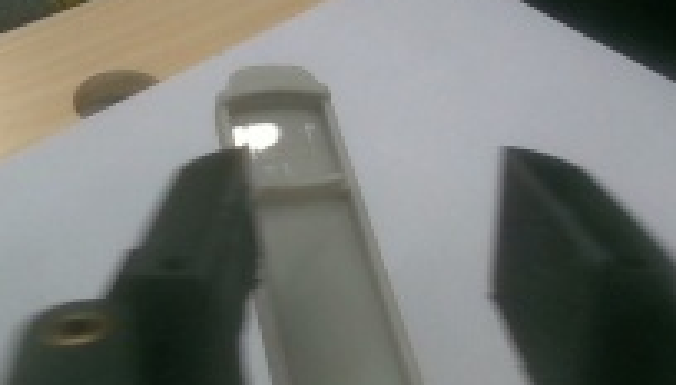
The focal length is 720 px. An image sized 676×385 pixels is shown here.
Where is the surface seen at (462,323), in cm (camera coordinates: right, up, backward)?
(4.8, -5.0, -28.3)

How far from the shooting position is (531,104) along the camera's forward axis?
395mm

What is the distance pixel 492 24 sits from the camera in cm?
44.6

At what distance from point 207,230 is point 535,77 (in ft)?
1.178

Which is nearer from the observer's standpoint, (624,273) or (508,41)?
(624,273)

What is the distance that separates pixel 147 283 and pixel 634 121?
37.6cm

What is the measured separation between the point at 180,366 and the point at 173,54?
34.2cm

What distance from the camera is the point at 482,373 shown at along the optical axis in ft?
0.882

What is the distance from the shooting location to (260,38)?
1.282 feet

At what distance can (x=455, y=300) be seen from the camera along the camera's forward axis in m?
0.290

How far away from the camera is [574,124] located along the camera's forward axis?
39.0cm

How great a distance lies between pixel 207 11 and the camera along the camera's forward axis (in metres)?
0.434

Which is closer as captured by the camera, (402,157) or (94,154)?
(94,154)

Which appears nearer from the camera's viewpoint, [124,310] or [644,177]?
[124,310]

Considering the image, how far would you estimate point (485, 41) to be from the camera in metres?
0.432

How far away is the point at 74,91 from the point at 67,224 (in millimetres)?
110

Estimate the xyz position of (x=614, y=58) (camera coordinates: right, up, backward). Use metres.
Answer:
(0.169, 0.083, -0.446)
